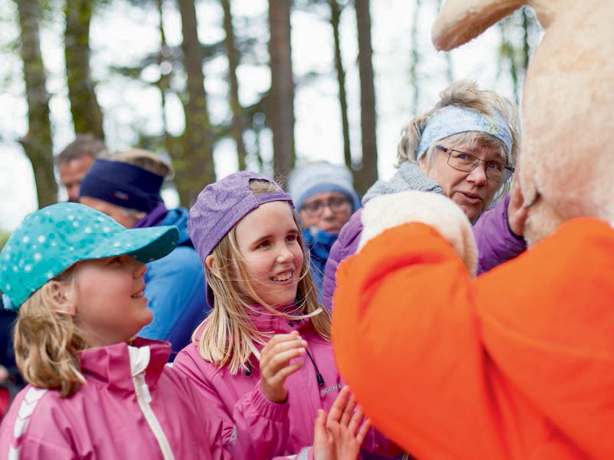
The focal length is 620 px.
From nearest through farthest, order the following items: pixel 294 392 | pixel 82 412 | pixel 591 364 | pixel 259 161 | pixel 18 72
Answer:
pixel 591 364 → pixel 82 412 → pixel 294 392 → pixel 18 72 → pixel 259 161

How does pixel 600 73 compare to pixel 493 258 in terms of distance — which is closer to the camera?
pixel 600 73

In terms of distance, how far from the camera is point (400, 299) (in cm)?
128

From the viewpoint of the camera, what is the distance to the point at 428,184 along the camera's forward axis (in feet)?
8.25

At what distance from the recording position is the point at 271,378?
2.07m

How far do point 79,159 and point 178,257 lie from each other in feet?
7.17

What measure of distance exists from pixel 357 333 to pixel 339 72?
15.7 m

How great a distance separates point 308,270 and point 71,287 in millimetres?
1070

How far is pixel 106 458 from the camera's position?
6.14 feet

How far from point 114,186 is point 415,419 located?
11.6 feet

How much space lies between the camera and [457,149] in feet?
8.66

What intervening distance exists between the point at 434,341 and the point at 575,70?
68cm

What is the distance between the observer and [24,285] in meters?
2.06

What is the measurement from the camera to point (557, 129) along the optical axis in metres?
1.39

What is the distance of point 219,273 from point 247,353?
38cm

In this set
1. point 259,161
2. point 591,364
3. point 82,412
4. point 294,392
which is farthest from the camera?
point 259,161

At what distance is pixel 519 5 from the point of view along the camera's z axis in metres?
1.60

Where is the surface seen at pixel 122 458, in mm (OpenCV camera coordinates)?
(-563, 696, 1898)

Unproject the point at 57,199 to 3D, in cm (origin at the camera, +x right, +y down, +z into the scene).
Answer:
(-393, -48, 984)

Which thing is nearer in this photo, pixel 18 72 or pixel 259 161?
pixel 18 72

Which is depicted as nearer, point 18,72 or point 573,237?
point 573,237

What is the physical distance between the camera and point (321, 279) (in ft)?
11.2

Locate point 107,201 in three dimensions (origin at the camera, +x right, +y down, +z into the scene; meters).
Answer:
(-1.40, -0.20, 4.38)
